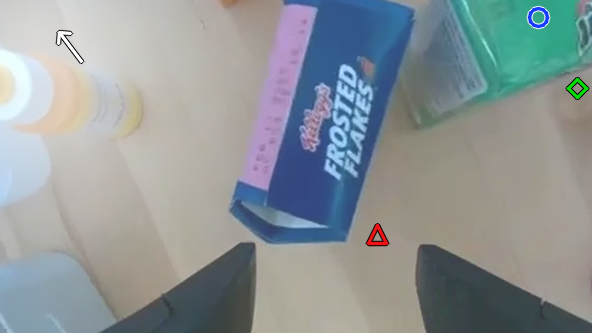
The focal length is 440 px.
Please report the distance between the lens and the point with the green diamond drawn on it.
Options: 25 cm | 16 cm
25 cm
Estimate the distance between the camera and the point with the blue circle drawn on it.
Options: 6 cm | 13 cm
13 cm
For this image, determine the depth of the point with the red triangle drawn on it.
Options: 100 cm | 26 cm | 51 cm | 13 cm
26 cm
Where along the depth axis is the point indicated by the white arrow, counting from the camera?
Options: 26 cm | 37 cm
26 cm
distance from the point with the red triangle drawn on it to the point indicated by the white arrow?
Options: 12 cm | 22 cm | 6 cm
22 cm
